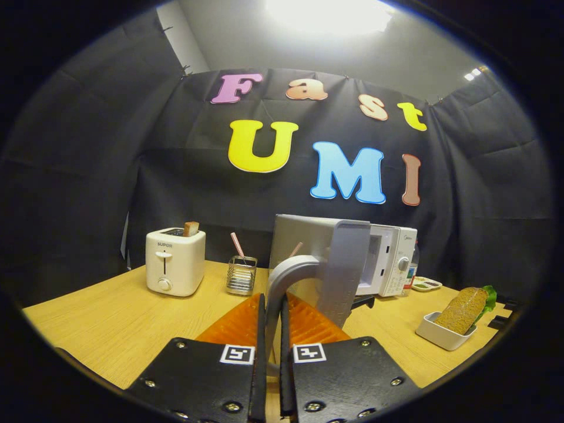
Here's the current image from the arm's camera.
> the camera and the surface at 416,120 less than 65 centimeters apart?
No.
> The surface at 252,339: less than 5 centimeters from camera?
No.
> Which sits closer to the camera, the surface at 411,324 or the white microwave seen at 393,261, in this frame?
The surface at 411,324.
